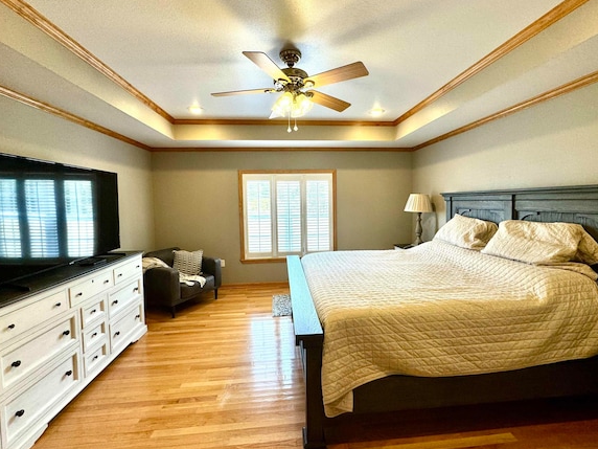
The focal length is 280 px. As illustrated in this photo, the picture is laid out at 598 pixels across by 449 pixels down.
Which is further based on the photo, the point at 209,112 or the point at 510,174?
the point at 209,112

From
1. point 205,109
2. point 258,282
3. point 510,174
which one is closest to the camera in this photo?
point 510,174

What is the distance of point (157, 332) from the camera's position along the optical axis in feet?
10.6

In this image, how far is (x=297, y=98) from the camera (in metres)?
2.22

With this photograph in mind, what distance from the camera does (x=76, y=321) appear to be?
7.05ft

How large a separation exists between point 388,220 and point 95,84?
170 inches

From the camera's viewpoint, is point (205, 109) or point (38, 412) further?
point (205, 109)

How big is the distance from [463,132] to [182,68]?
3317mm

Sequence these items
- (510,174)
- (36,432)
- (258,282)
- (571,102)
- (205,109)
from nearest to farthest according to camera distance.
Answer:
(36,432) < (571,102) < (510,174) < (205,109) < (258,282)

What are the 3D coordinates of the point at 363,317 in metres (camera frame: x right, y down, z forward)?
(0.38, 0.54, 1.62)

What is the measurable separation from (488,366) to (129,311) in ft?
10.3

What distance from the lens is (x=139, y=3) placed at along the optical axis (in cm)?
154

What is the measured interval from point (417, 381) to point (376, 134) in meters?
3.40

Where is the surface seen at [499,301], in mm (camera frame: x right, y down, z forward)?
(1251, 480, 1702)

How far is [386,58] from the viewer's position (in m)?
2.17

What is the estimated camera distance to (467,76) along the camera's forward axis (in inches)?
95.8

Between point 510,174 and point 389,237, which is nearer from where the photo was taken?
point 510,174

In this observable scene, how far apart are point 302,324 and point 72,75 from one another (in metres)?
2.36

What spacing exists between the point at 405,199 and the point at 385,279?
3.02 m

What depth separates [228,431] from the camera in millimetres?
1812

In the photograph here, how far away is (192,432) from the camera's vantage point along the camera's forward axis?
1.81m

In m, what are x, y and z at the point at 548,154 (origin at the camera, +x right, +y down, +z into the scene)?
(2.20, -0.62, 2.36)

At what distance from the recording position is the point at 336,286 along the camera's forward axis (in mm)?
2146
